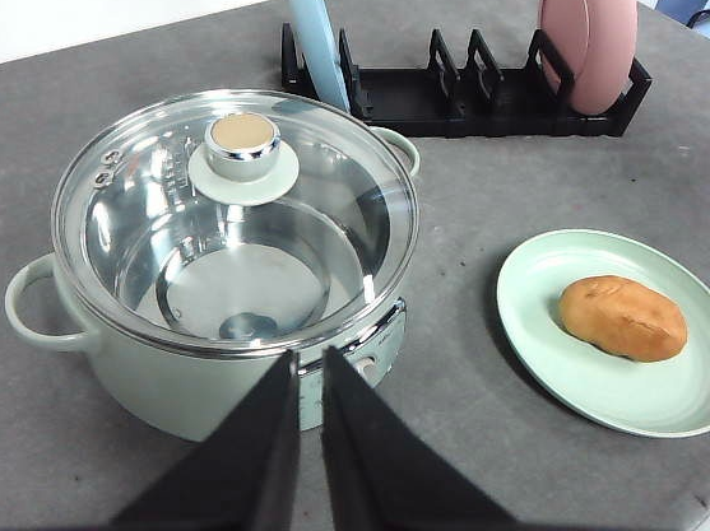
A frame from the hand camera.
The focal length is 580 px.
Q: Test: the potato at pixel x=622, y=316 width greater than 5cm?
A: Yes
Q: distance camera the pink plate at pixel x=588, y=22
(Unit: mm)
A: 600
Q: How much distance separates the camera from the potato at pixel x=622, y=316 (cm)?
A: 46.1
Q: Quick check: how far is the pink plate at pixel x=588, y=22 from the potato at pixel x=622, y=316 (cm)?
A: 31.6
